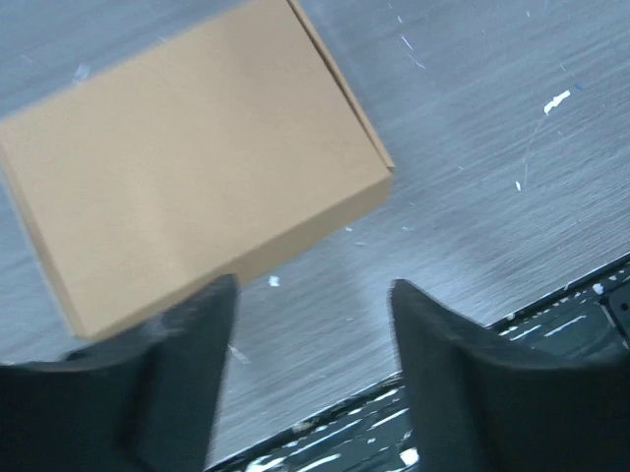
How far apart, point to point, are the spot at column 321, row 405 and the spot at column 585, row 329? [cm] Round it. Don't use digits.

twenty-three centimetres

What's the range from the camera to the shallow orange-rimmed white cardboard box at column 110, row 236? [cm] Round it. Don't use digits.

no shallow orange-rimmed white cardboard box in this image

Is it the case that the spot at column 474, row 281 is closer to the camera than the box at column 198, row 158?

no

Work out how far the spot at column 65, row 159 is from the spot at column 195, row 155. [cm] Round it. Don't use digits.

ten centimetres

